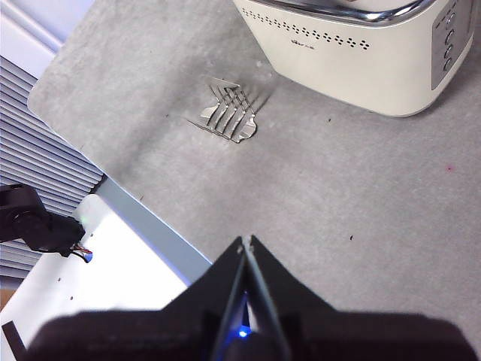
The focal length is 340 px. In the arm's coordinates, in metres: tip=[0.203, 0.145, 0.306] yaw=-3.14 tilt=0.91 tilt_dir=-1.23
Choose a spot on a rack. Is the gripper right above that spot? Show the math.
Rack: at (227, 111)
Going straight down, the gripper lands at: (351, 321)
Error right in the picture: about -0.153 m
Error up in the picture: about 0.315 m
Picture right, in the arm's axes = (cos(yaw), sin(yaw)) = (cos(-3.14), sin(-3.14)) = (-1.000, -0.002)
Picture up, in the arm's axes = (-sin(yaw), cos(yaw)) = (0.002, -1.000)
Move = error right * picture right + error up * picture up = -0.153 * (-1.000, -0.002) + 0.315 * (0.002, -1.000) = (0.154, -0.315) m
New position = tip + move = (0.203, 0.145) + (0.154, -0.315) = (0.357, -0.170) m
Length of the move = sqrt(0.154^2 + (-0.315)^2) = 0.351 m
Lined up (within 0.02 m)? 0.351 >= 0.02, so no
